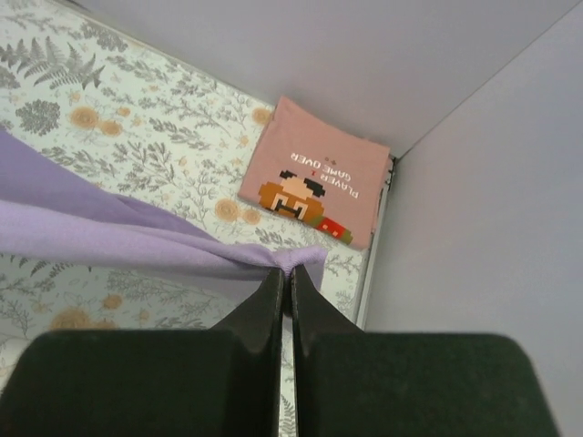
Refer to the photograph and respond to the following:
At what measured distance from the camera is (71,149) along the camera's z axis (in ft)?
1.73

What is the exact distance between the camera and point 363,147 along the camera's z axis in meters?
0.68

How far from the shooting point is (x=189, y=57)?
648 millimetres

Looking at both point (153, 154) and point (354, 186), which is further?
point (354, 186)

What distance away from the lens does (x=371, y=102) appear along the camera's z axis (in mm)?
631

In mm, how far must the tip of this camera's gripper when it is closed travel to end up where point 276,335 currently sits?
75

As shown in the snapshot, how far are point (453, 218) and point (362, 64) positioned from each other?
28.4cm

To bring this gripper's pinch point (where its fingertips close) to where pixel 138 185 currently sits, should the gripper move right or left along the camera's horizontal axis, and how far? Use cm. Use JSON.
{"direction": "left", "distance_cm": 23.2}

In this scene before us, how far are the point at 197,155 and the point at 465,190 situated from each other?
0.41 metres

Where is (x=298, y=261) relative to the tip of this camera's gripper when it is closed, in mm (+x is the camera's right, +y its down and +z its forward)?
(4, -4, -7)

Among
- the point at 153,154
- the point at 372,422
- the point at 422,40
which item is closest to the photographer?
the point at 372,422

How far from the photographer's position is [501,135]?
46.3 cm

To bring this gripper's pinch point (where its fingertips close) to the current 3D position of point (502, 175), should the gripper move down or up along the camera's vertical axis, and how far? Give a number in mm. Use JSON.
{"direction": "up", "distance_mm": 77}

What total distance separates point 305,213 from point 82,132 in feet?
1.20

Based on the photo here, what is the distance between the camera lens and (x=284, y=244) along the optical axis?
584 mm

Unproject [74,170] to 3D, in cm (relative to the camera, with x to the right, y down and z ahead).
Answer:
(-31.7, -7.6, 51.7)

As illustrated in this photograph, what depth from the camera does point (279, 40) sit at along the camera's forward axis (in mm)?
578

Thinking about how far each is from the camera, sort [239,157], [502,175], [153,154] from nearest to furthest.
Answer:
[502,175] < [153,154] < [239,157]

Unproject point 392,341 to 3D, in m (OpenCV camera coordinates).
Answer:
(0.009, 0.011, 0.033)

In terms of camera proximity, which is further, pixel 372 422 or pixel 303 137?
pixel 303 137

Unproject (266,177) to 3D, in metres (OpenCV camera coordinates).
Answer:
(-0.041, -0.074, 0.587)

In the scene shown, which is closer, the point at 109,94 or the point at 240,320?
the point at 240,320

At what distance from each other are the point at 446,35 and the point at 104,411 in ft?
1.94

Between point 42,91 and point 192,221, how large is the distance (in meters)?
0.31

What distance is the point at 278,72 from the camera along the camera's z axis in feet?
2.06

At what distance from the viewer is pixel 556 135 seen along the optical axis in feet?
1.25

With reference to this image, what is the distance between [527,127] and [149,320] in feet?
1.76
